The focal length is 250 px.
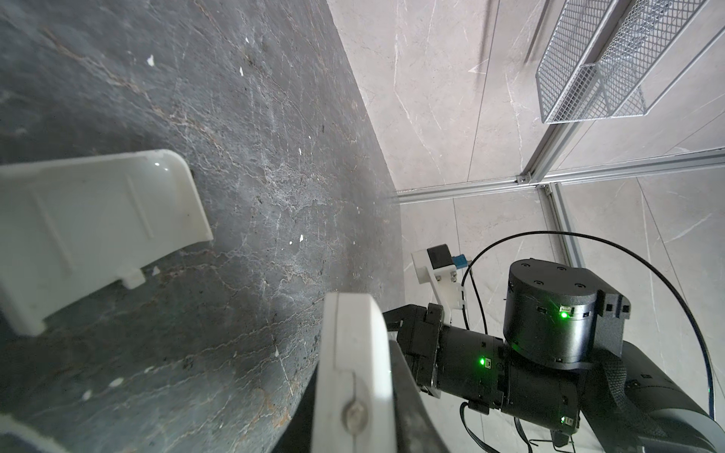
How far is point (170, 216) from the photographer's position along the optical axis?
4.10 inches

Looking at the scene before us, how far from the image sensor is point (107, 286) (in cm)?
8.3

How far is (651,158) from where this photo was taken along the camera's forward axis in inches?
28.44

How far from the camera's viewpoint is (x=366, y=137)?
467 millimetres

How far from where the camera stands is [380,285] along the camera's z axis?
1.508 ft

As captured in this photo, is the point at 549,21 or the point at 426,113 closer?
the point at 549,21

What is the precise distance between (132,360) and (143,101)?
9.0cm

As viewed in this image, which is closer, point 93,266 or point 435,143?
point 93,266

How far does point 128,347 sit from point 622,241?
101.7 centimetres

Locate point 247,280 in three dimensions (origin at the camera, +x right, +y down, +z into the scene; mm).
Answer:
(-65, 35, 145)

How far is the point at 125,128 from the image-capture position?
0.093 metres

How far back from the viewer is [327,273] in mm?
248

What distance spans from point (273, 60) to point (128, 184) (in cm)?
14.1

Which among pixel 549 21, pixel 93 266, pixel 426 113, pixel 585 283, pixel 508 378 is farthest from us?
pixel 426 113

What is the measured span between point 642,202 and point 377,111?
807mm

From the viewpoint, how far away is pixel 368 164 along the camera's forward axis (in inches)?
18.33

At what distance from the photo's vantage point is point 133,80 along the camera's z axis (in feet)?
0.317

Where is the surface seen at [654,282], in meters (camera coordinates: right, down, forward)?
(0.761, 0.166, 0.660)

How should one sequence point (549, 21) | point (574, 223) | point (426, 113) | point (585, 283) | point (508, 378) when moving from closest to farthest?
point (585, 283), point (508, 378), point (549, 21), point (426, 113), point (574, 223)

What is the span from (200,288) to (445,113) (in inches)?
22.02

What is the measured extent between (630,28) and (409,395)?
0.560 m

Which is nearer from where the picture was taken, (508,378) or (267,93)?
(267,93)

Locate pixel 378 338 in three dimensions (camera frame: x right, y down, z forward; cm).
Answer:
(0.4, 3.1, 6.8)
